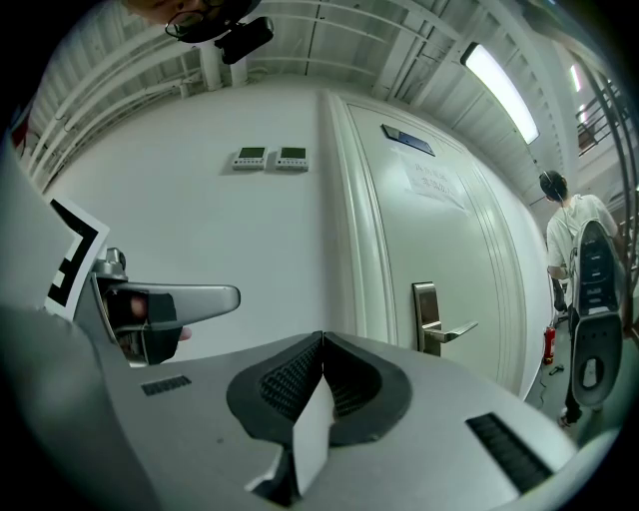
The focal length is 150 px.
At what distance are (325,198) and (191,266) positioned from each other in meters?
0.324

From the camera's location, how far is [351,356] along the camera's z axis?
0.074 meters

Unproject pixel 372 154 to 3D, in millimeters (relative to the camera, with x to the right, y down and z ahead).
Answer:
(166, -346, 436)

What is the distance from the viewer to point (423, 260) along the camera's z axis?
1.146ft

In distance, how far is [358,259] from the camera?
0.280 metres

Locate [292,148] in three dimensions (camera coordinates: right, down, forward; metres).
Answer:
(-0.086, -0.296, 0.353)

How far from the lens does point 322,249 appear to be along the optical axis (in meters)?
0.302

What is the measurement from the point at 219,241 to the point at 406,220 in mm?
455

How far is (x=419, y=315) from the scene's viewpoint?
0.966 feet

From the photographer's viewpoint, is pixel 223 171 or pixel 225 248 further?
pixel 223 171

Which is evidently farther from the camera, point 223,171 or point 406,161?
point 406,161

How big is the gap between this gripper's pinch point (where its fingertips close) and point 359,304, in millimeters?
165

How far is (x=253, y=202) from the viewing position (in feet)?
0.988

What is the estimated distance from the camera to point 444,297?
0.332 m

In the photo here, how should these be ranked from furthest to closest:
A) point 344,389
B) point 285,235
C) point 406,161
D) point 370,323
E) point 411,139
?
point 411,139 → point 406,161 → point 285,235 → point 370,323 → point 344,389

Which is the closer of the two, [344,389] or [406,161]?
[344,389]

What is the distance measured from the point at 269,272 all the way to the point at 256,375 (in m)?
0.228

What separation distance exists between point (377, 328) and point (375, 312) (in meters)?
0.031

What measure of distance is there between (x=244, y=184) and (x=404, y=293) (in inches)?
17.73

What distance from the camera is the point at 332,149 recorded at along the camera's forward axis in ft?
1.268

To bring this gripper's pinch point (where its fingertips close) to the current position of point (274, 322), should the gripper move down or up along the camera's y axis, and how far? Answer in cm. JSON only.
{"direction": "down", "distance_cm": 6.3}

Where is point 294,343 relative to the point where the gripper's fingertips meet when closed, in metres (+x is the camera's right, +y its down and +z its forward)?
(-0.012, 0.003, -0.018)

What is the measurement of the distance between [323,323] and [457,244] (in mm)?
493

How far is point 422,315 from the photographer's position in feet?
0.964

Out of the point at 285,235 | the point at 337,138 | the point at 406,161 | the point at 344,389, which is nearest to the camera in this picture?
the point at 344,389

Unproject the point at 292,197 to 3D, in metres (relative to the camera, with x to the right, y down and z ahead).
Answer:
(-0.071, -0.135, 0.323)

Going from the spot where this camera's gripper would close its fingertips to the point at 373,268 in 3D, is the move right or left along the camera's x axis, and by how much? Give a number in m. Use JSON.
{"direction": "right", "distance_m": 0.112}
